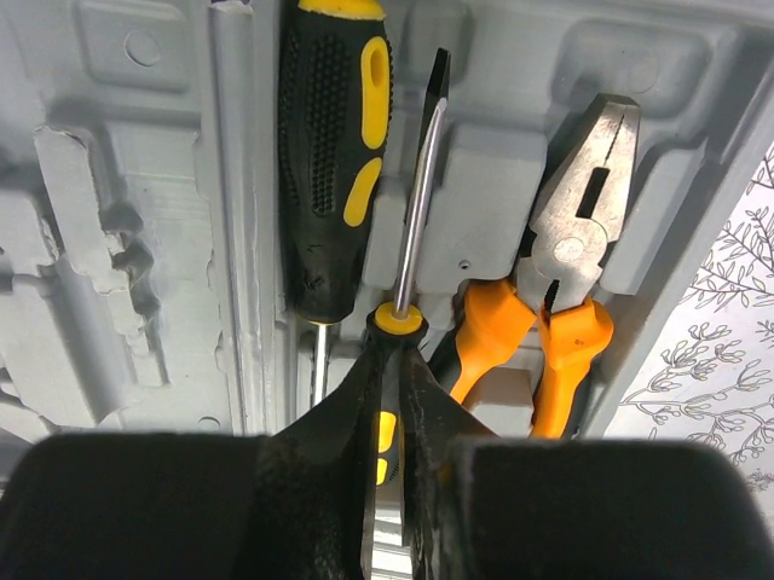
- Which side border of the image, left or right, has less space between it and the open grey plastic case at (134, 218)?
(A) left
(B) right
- A
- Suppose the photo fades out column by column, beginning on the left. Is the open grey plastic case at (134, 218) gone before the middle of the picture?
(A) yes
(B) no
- A
